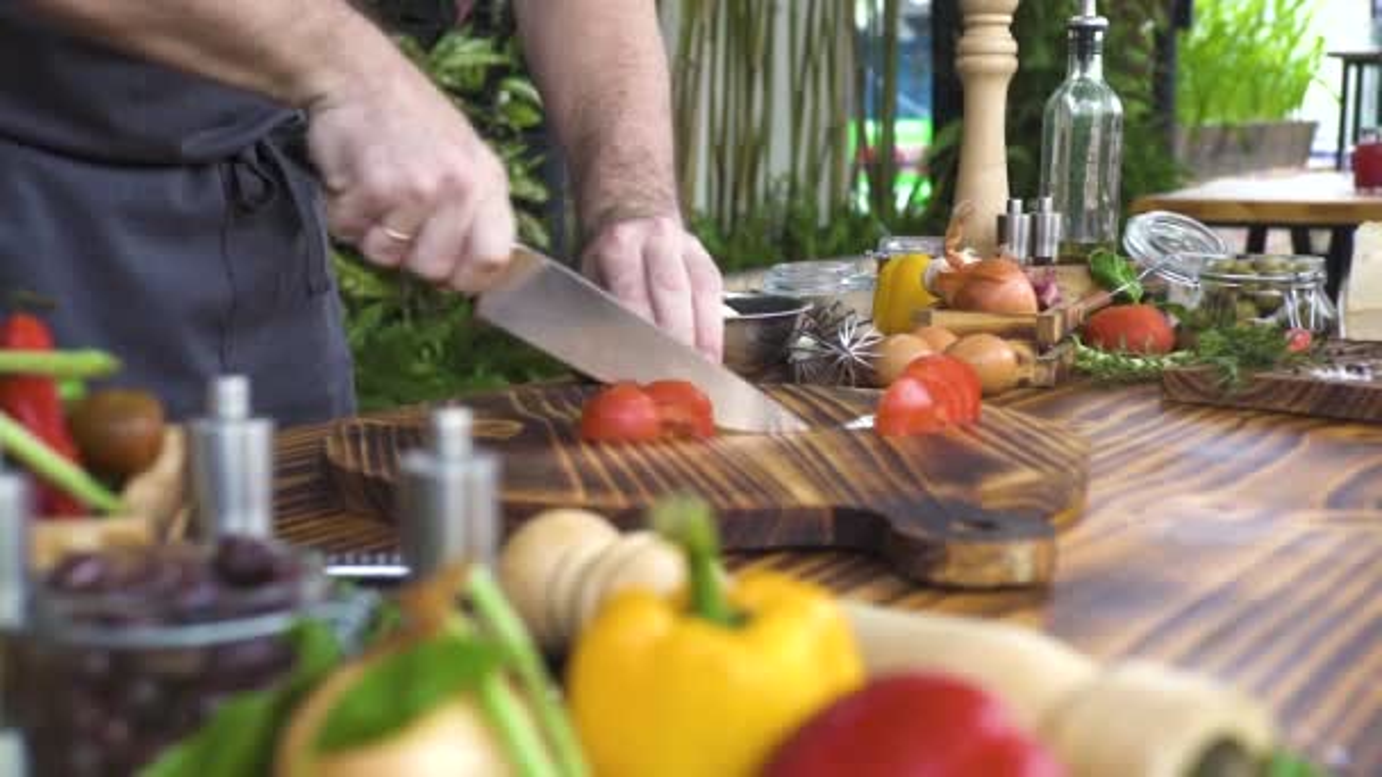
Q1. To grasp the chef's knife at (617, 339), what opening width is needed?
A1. 0.04 m or so.

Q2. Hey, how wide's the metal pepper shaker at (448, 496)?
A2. Around 0.04 m, I'd say.

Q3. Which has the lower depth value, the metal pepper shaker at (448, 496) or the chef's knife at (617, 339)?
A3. The metal pepper shaker.

